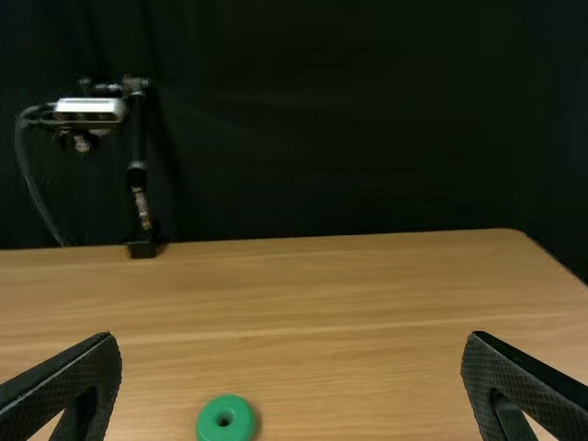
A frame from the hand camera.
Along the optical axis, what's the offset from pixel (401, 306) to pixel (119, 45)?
approximately 3.9 inches
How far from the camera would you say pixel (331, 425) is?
approximately 14.2 inches
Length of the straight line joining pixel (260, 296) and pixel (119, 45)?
approximately 19.2 inches
